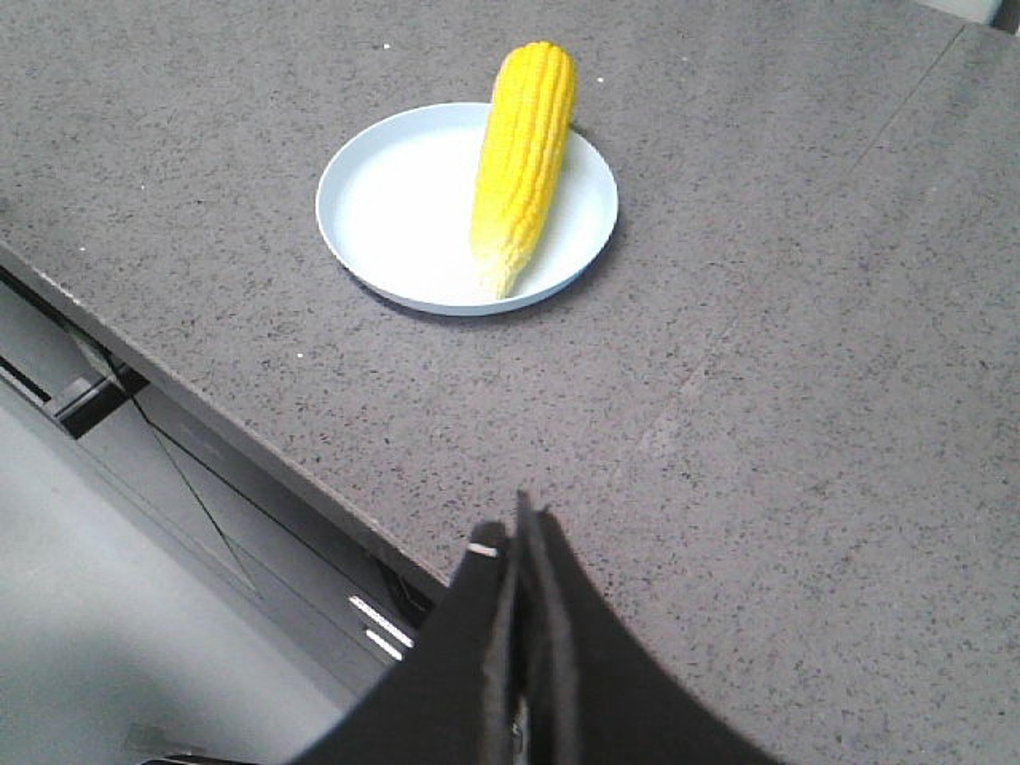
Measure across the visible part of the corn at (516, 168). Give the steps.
True size ≈ 4.6 cm
Edge pixels: (481, 161), (557, 176)
Size in the image = √((557 − 481)² + (176 − 161)²) = 77 px
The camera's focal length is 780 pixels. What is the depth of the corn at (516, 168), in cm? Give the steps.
Distance from the camera = focal length × true size / size in the image = 780 × 4.6 / 77 = 46.6 cm
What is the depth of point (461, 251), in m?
0.476
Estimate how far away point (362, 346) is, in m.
0.435
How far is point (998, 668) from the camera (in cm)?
33.5
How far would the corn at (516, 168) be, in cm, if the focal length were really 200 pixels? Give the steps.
Distance from the camera = focal length × true size / size in the image = 200 × 4.6 / 77 = 11.9 cm
